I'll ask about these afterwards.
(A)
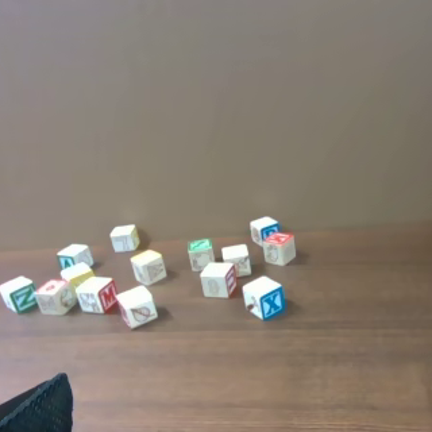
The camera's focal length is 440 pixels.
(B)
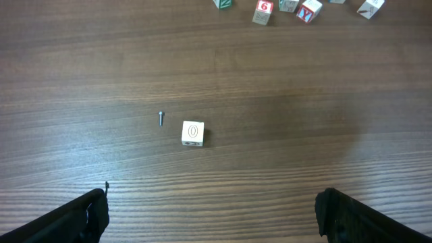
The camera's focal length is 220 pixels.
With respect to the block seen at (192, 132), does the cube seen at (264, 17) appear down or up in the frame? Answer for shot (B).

up

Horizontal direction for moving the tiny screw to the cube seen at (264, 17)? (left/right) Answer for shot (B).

right

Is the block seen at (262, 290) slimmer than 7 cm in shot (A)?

yes

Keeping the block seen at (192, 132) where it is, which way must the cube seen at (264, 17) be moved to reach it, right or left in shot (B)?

left

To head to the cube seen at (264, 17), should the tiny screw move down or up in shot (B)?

up

